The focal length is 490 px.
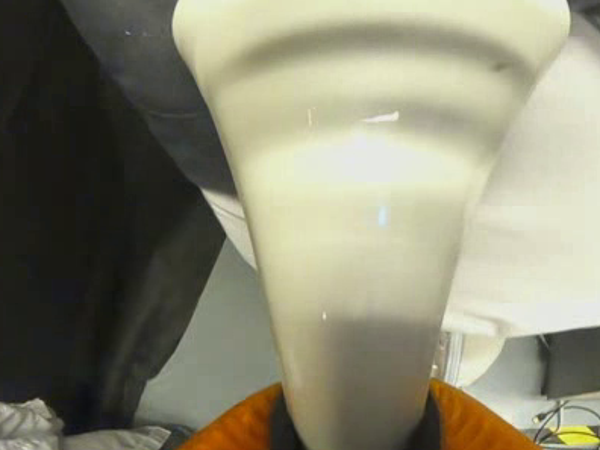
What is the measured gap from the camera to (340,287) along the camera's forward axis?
0.371 ft

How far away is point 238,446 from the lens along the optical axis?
10.9cm

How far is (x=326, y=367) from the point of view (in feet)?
0.371

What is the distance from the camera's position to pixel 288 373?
0.400 ft

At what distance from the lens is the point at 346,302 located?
0.113m

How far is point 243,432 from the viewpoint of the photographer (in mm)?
116

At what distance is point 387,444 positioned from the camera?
0.110 meters

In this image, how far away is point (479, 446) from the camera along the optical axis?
0.101 metres

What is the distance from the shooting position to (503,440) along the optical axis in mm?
101
